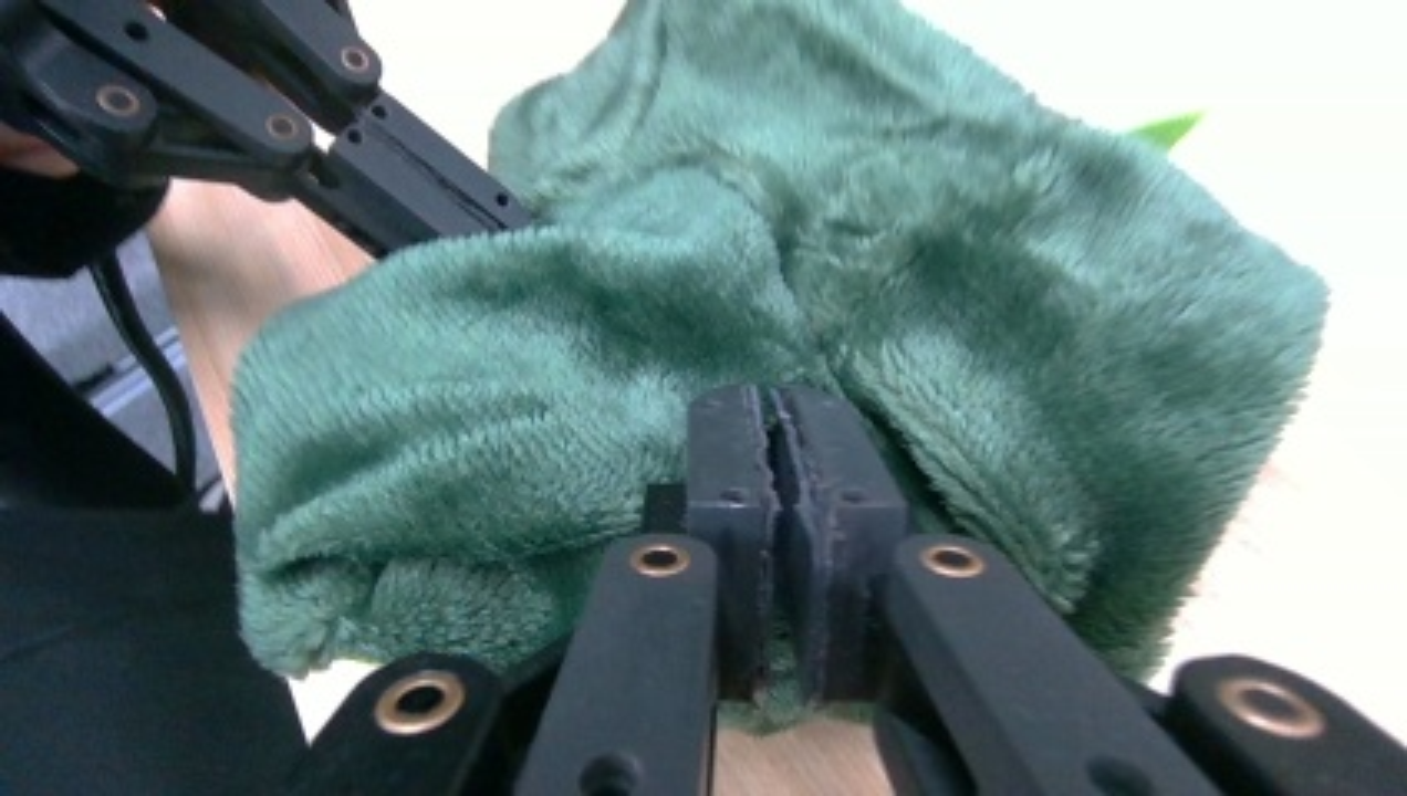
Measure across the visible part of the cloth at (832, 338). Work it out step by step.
Actual span: about 13.7 cm
Edge pixels: (260, 336), (1319, 341)
Apparent span = sqrt((1319 - 260)^2 + (341 - 336)^2) = 1059 px
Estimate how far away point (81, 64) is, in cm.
11.2
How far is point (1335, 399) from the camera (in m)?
0.133
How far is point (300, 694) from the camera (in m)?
0.154
